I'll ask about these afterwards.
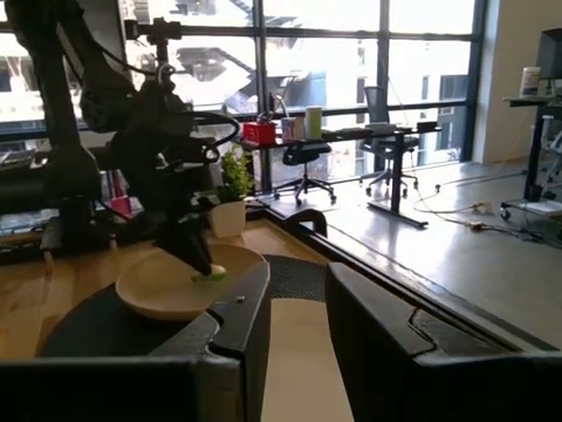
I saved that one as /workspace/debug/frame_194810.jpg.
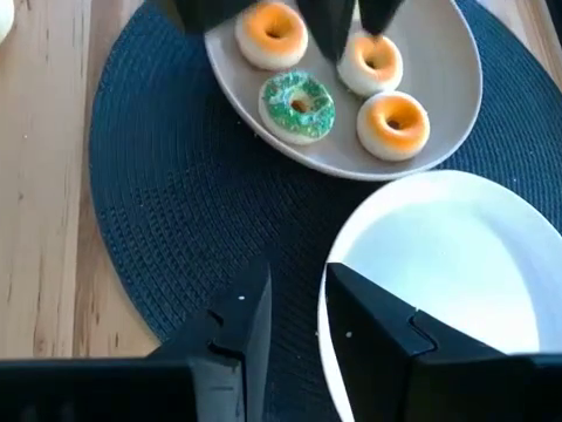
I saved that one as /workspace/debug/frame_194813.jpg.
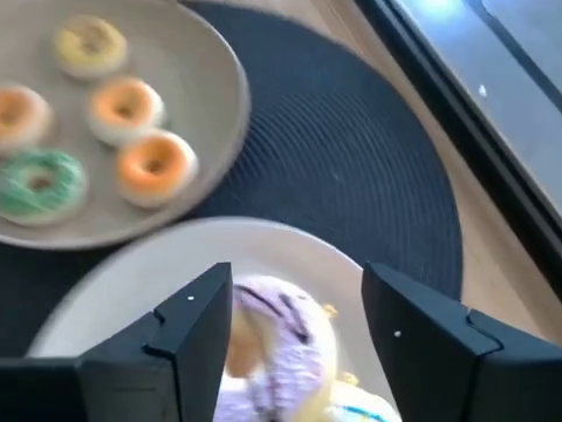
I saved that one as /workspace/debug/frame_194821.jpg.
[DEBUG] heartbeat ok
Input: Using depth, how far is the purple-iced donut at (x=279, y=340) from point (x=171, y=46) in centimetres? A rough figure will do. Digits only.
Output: 23
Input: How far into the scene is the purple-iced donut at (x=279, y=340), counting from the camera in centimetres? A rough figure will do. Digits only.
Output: 16
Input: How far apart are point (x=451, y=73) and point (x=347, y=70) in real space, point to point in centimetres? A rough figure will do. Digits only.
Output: 8
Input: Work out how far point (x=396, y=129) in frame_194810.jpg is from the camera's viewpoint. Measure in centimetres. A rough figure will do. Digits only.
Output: 309
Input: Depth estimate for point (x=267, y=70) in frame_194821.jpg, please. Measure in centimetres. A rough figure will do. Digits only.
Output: 29
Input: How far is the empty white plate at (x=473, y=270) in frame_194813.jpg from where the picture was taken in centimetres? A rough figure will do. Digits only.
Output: 26
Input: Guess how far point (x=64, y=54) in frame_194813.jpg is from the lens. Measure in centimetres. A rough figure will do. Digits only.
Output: 23
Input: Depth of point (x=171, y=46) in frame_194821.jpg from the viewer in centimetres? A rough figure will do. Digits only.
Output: 28
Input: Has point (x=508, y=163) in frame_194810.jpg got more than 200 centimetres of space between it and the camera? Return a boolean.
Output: True
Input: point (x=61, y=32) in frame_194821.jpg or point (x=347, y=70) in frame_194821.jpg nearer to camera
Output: point (x=61, y=32) in frame_194821.jpg
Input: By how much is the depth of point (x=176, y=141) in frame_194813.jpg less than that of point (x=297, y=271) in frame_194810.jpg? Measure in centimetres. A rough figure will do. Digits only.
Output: 33
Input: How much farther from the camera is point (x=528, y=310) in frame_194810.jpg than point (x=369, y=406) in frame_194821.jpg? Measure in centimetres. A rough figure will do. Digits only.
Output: 190
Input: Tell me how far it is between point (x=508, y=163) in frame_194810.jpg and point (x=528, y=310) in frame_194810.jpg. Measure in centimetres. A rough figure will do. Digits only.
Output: 369
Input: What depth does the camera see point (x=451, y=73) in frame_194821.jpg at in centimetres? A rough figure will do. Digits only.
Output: 29
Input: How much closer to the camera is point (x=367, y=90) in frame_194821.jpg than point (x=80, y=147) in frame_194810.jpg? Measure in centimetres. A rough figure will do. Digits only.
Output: 34
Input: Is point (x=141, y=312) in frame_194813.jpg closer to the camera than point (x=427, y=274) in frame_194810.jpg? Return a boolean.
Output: True
